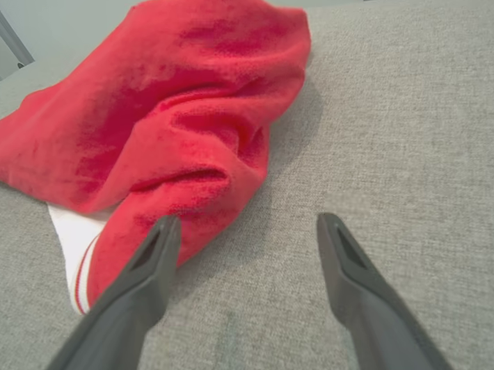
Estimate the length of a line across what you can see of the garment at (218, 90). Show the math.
Real size: about 17.6 cm
Edge pixels: (59, 206), (307, 26)
Size in the image = sqrt((307 - 59)^2 + (206 - 26)^2) = 306 px
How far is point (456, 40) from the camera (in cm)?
20.8
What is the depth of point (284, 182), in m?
0.17
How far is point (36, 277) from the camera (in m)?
0.19
